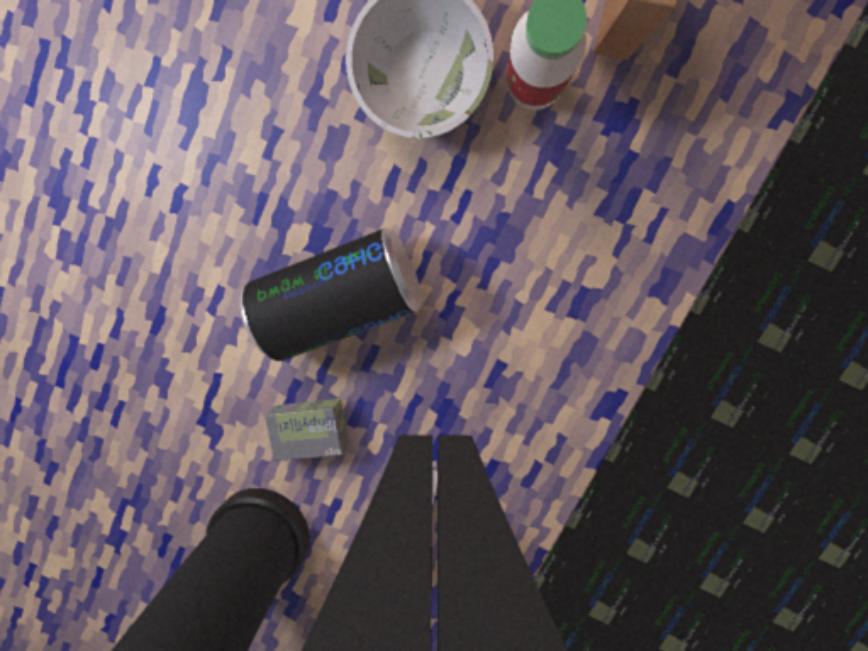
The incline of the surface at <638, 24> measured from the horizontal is 90°.
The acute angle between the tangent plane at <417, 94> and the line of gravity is 90°.
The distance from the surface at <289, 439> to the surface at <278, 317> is 11.9 centimeters.
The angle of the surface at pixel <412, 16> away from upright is 32°.
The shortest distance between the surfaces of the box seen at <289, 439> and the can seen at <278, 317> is 4.7 centimeters.
